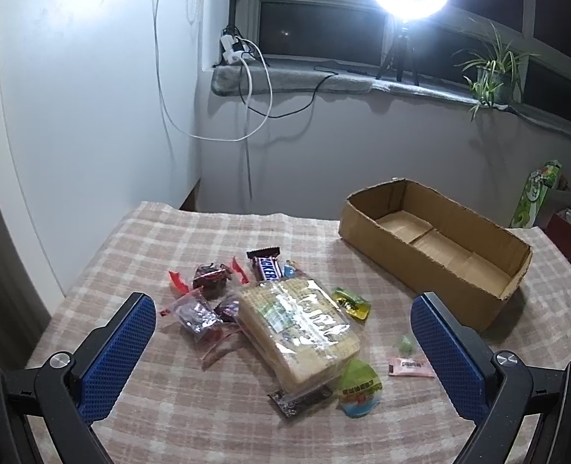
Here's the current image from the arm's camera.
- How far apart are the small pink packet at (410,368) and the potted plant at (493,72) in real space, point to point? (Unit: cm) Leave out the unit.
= 82.1
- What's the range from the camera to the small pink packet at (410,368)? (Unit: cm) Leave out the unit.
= 26.3
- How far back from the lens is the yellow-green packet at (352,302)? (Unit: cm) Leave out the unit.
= 33.2
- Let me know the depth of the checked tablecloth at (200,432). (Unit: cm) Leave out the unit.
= 20.2
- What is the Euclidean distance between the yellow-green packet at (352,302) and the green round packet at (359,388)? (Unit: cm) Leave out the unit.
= 11.8
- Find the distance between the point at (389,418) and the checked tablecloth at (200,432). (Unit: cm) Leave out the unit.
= 15.9
